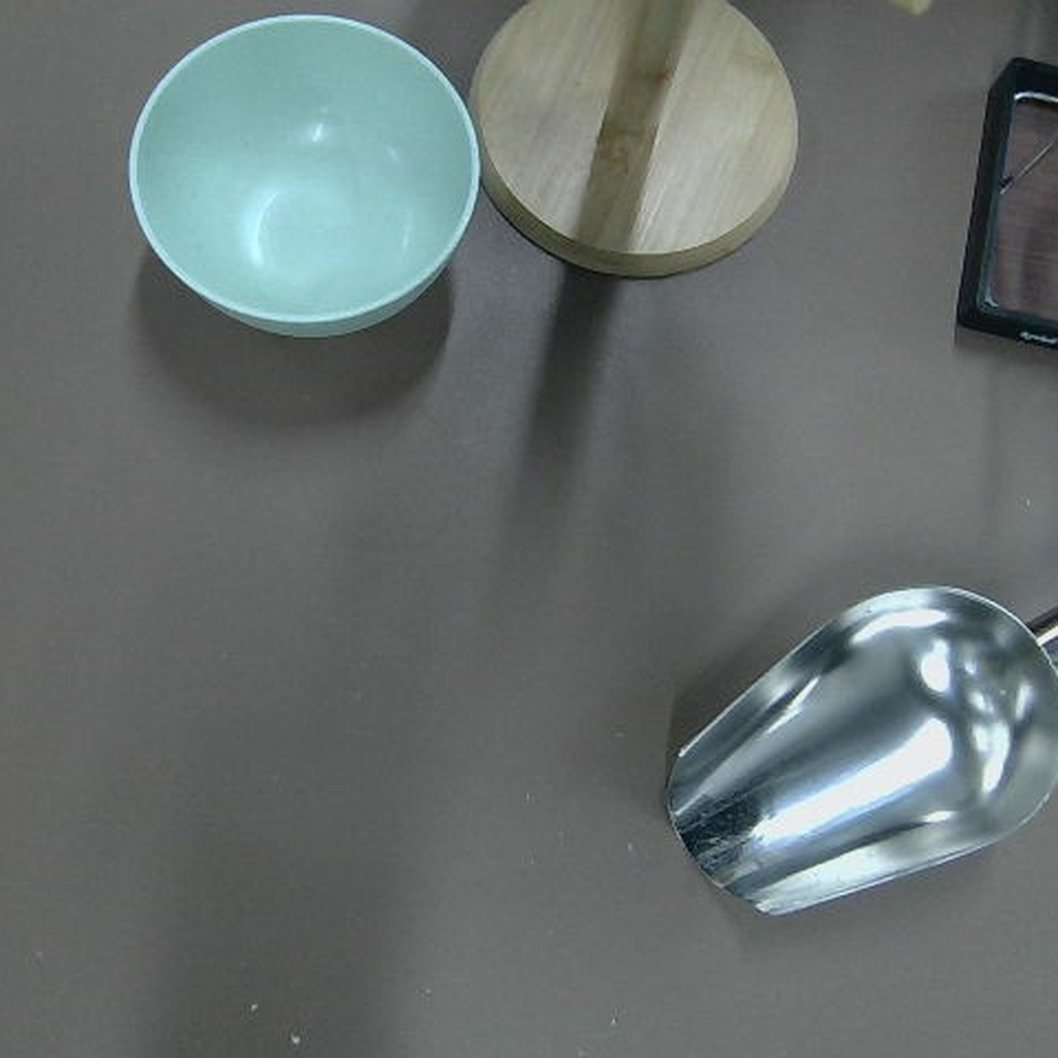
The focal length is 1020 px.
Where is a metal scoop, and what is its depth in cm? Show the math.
Location: (907, 737)
Endpoints: (901, 592), (990, 844)
Apparent span = √((990 - 901)² + (844 - 592)²) = 267 px
Physical span ≈ 9.6 cm
Depth = focal length × physical span / apparent span = 1020 × 9.6 / 267 = 36.7 cm
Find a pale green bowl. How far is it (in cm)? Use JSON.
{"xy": [303, 153], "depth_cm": 44.1}
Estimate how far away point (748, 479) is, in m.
0.433
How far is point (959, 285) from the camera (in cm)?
45.8
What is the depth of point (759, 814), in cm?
38.4
